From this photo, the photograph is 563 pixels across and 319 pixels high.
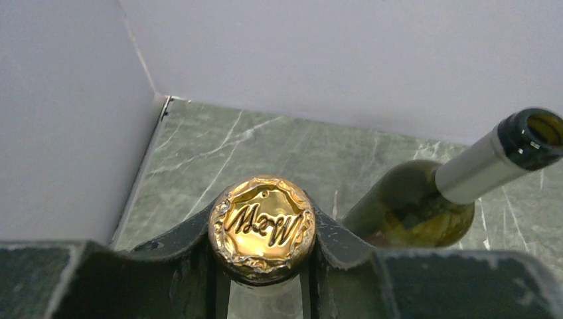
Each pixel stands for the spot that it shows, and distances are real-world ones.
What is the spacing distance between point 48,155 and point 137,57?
0.652 ft

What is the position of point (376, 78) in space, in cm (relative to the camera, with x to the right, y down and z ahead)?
(13.1, -11.2, 38.9)

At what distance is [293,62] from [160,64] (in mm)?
202

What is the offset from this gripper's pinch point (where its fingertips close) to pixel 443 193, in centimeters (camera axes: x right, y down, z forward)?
(11.4, 0.4, 3.8)

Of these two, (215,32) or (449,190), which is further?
(215,32)

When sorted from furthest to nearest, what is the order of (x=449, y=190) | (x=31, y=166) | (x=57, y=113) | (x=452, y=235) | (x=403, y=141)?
(x=403, y=141) → (x=57, y=113) → (x=31, y=166) → (x=452, y=235) → (x=449, y=190)

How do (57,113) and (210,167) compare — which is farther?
(210,167)

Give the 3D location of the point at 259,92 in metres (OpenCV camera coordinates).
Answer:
(-0.032, -0.107, 0.446)

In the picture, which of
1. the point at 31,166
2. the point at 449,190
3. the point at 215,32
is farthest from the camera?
the point at 215,32

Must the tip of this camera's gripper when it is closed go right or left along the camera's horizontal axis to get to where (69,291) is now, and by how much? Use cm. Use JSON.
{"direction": "left", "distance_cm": 1.9}

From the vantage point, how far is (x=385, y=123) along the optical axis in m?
0.463

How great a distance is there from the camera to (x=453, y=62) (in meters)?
0.349

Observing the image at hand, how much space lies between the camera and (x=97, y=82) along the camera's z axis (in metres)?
0.335

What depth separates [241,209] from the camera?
91 millimetres

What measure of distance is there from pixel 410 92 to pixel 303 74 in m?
0.152

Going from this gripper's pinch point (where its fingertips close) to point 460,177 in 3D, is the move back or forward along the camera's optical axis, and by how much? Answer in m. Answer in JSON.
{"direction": "forward", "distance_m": 0.022}

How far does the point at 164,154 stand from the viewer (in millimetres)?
432

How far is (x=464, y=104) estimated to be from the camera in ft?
1.321

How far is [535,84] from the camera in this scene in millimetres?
357

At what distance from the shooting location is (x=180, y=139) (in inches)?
17.49

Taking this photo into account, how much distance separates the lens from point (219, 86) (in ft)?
1.473

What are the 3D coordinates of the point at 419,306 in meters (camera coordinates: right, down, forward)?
(0.015, 0.016, 0.031)

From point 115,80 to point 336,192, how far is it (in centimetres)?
33.7

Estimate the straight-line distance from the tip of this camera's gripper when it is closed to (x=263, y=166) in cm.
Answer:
28.4

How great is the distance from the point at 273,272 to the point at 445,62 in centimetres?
37.1

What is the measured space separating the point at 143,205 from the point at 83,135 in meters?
0.121

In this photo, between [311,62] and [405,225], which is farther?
[311,62]
